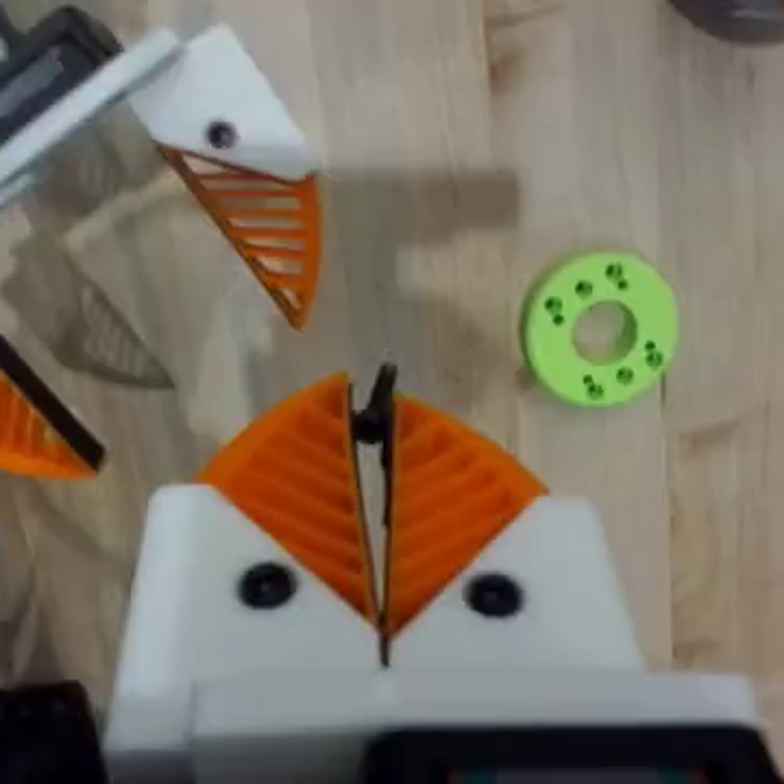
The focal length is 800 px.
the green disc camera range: 442mm
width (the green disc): 88mm
